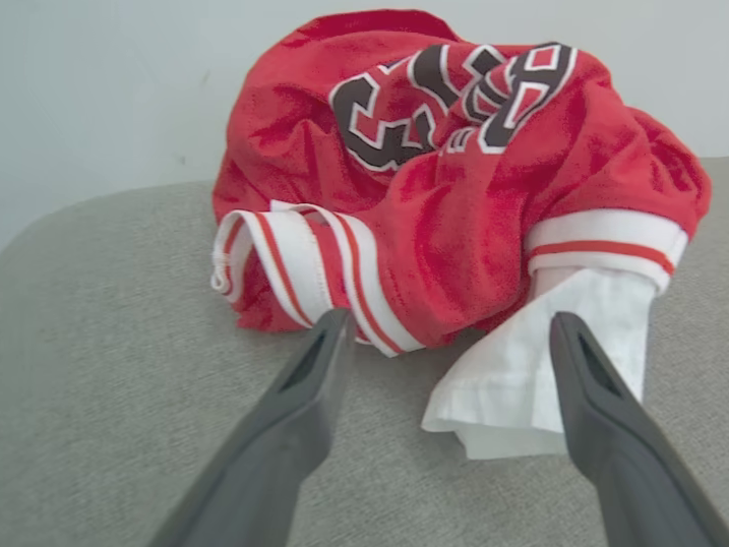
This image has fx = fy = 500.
The distance from the camera to the white cloth seen at (521, 376) is sixteen centimetres.
The camera sees the spot at (573, 163) at a depth of sixteen centimetres.
Of the spot at (411, 203) and the spot at (633, 53), nearest the camera position is the spot at (411, 203).
Judging by eye, the spot at (323, 243) is twenty centimetres from the camera.
Seen from the camera, the spot at (42, 19) lies at a depth of fifty-one centimetres.
Seen from the camera, the spot at (665, 78) lies at a depth of eighty centimetres.
In this image, the depth of the spot at (94, 157) is roughly sixty centimetres.
